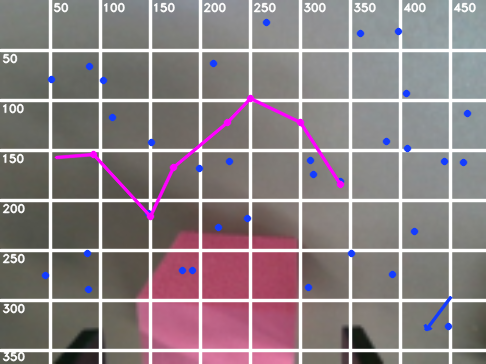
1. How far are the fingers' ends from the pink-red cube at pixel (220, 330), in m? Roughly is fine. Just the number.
0.02
